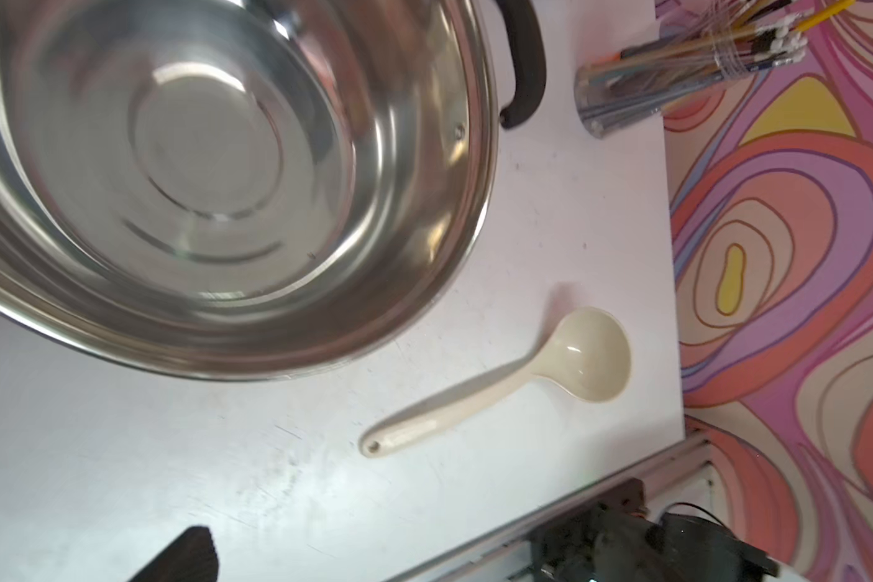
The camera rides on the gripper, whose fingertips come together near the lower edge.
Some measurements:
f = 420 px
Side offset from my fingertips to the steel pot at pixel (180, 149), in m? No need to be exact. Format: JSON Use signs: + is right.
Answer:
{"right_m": -0.14}
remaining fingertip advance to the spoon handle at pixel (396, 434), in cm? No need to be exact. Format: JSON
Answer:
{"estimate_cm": 19}
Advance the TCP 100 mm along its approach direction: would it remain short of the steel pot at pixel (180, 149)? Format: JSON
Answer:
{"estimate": true}
